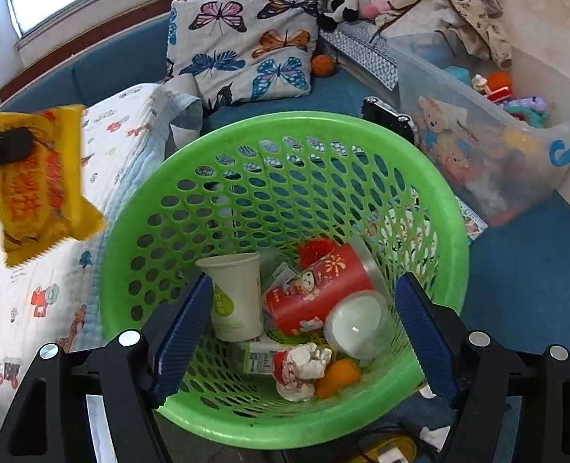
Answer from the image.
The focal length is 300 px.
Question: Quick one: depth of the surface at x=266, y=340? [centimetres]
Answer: 30.2

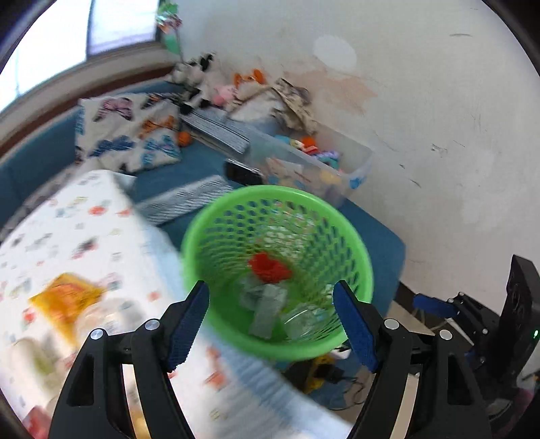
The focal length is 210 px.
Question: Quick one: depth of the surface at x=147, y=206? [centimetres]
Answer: 69.6

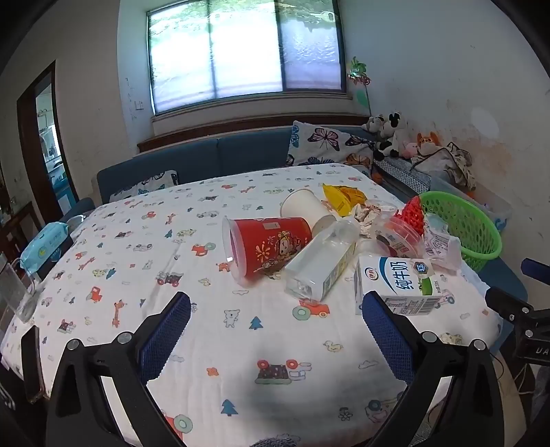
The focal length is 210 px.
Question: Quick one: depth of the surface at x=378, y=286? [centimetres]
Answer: 20.7

